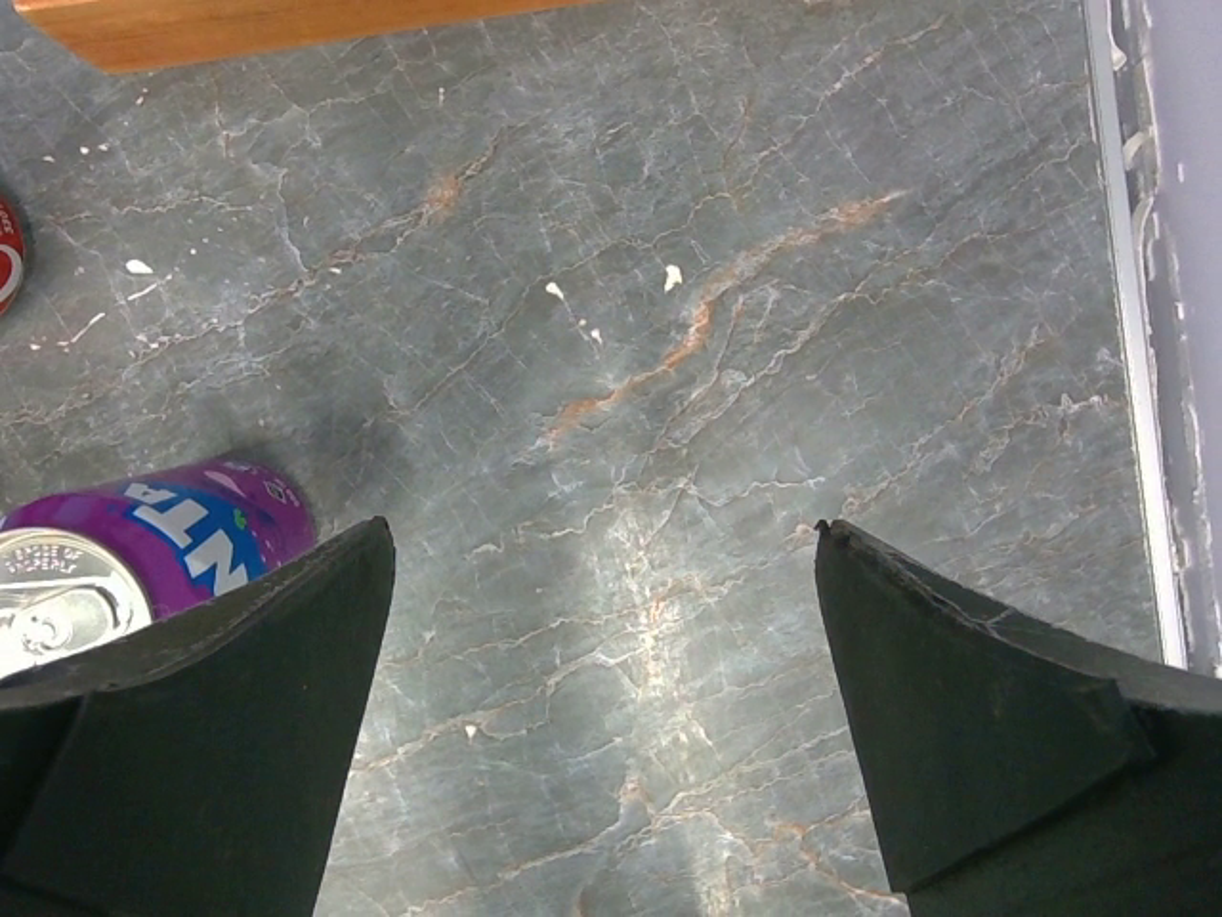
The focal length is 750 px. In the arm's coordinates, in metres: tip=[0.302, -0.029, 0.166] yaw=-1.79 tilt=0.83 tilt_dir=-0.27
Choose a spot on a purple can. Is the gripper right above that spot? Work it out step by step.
Purple can: at (155, 545)
Spot straight below the gripper: (582, 479)
Error right in the image ≈ -0.115 m
Error up in the image ≈ -0.008 m
Image right, in the arm's axes = (cos(yaw), sin(yaw)) = (cos(-1.79), sin(-1.79)) = (-0.217, -0.976)
Image up, in the arm's axes = (-sin(yaw), cos(yaw)) = (0.976, -0.217)
Move = error right × image right + error up × image up = -0.115 × (-0.217, -0.976) + (-0.008) × (0.976, -0.217) = (0.017, 0.114) m
New position = tip + move = (0.302, -0.029) + (0.017, 0.114) = (0.319, 0.085) m
Distance to move = √(0.017² + 0.114²) = 0.115 m
Lined up (within 0.02 m)? 0.115 ≥ 0.02, so no
